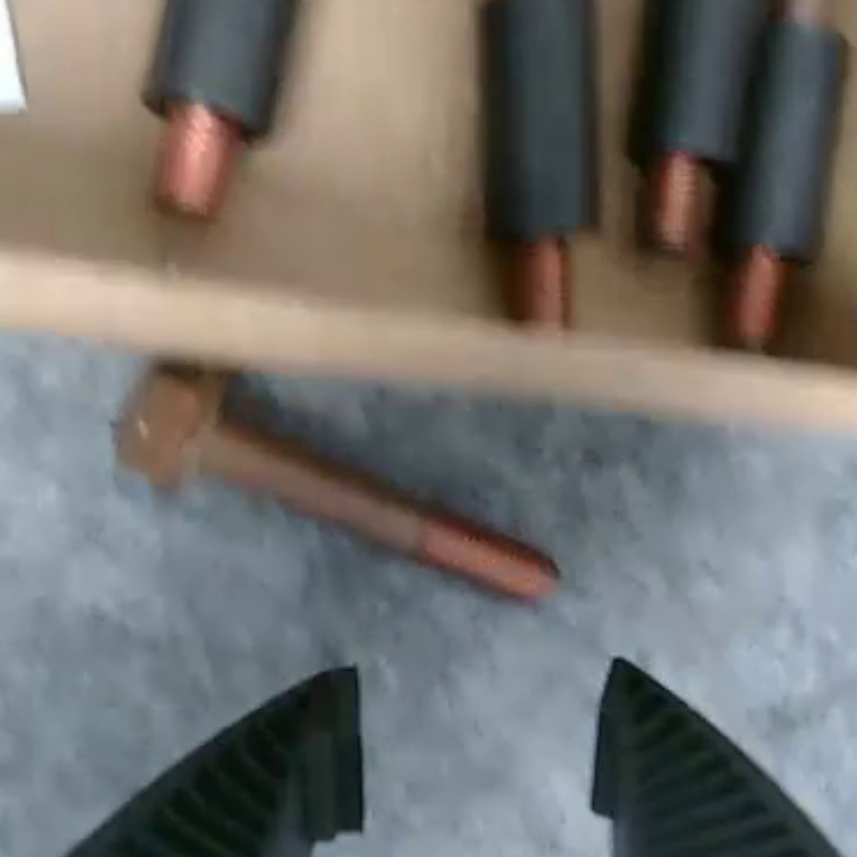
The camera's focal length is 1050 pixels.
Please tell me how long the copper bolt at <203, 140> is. 1.4 centimeters
